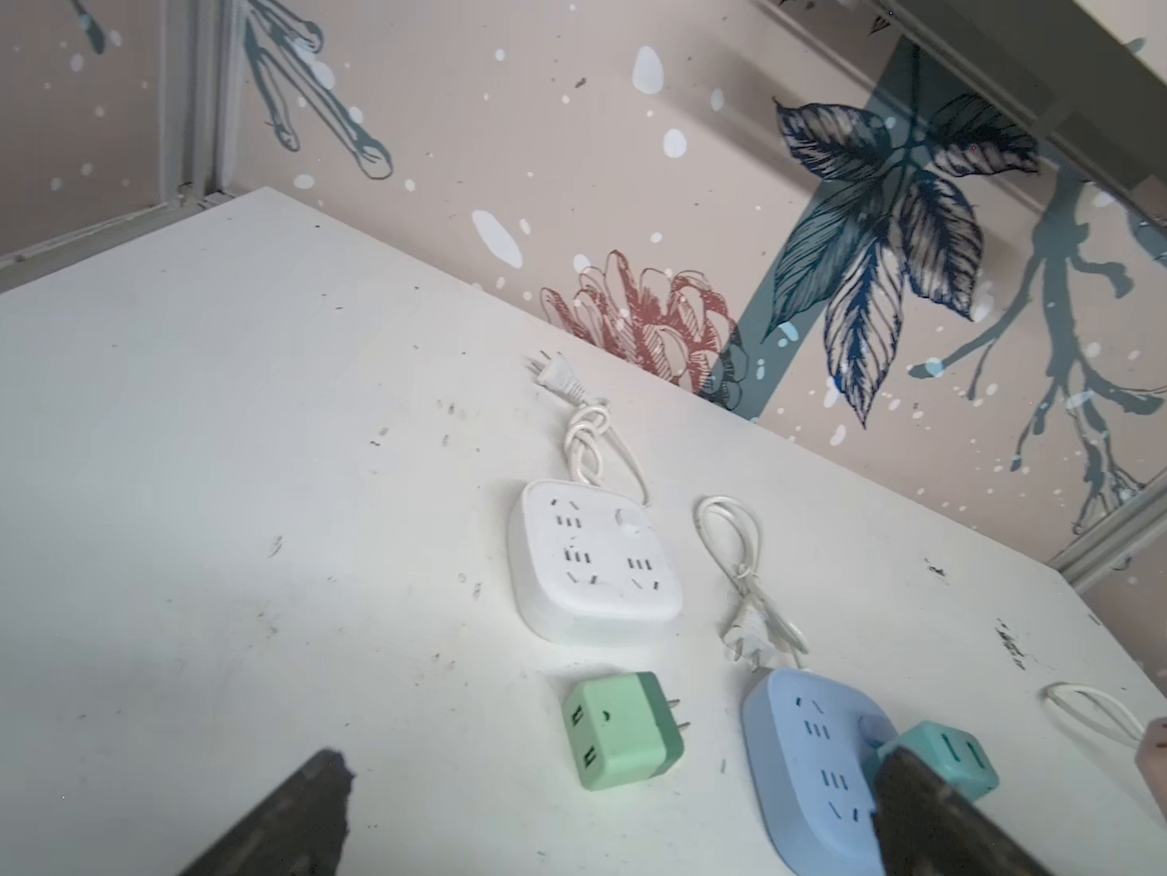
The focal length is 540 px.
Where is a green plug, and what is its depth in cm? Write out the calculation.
Pixel: (624, 735)
Edge pixels: (570, 741), (672, 715)
Apparent span = sqrt((672 - 570)^2 + (741 - 715)^2) = 105 px
Actual span ≈ 5.0 cm
Depth = focal length * actual span / apparent span = 540 * 5.0 / 105 = 25.7 cm
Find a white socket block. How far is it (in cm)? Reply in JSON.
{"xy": [593, 572], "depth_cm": 30.1}
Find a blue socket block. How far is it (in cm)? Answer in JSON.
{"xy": [816, 725], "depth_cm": 29.8}
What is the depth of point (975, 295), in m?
0.62
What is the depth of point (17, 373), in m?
0.26
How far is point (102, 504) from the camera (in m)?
0.23
